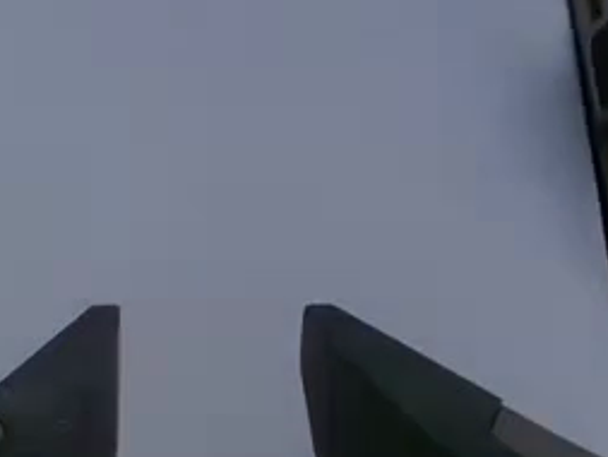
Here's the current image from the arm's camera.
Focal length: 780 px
In this image, the depth of point (x=455, y=424) is roughly 7.6 cm.
The distance between the lens and point (x=10, y=256) is 29.4 cm.
The distance separating point (x=455, y=424) and point (x=589, y=135) is roughly 32.0 cm.
